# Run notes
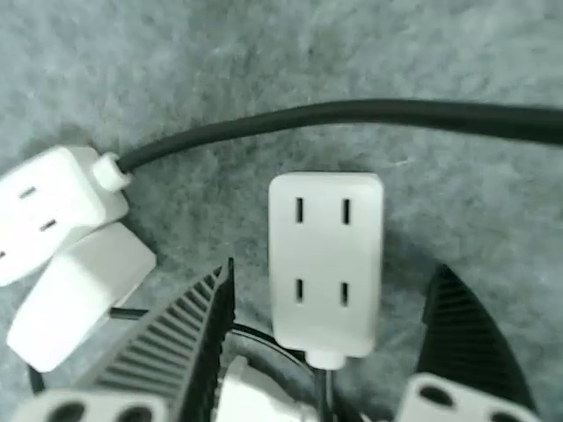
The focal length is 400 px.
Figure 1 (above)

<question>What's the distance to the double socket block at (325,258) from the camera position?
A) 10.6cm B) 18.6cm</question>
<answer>A</answer>
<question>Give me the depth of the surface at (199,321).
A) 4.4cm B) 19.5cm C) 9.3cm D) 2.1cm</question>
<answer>C</answer>
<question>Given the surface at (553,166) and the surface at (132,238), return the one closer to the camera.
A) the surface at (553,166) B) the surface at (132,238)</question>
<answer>A</answer>
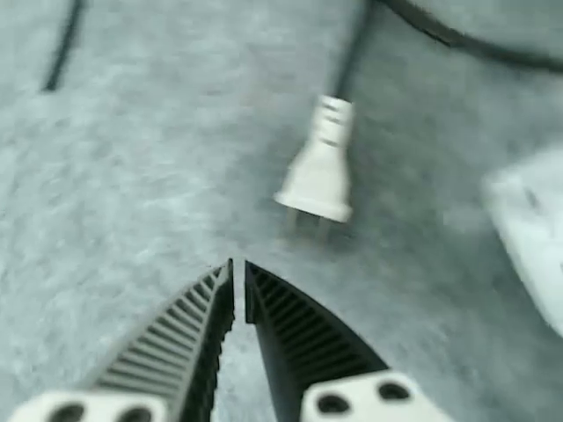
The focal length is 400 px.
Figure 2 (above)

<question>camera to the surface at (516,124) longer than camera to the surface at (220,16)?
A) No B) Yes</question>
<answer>A</answer>
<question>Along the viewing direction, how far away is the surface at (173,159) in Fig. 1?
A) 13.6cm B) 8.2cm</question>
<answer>A</answer>
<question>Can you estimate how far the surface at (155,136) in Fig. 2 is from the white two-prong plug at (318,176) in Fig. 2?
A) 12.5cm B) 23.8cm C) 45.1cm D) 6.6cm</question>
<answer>D</answer>
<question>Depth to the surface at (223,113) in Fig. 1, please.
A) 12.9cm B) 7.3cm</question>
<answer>A</answer>
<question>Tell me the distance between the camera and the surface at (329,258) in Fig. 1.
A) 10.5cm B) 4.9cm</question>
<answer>A</answer>
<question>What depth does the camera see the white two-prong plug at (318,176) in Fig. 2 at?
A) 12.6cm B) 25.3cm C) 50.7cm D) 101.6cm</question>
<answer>A</answer>
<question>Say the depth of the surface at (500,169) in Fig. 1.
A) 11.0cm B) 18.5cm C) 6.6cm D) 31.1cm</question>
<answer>A</answer>
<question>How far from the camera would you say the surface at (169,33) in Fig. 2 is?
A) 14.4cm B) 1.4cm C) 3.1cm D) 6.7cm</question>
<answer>A</answer>
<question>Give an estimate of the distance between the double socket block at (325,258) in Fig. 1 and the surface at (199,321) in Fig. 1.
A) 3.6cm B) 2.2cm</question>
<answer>A</answer>
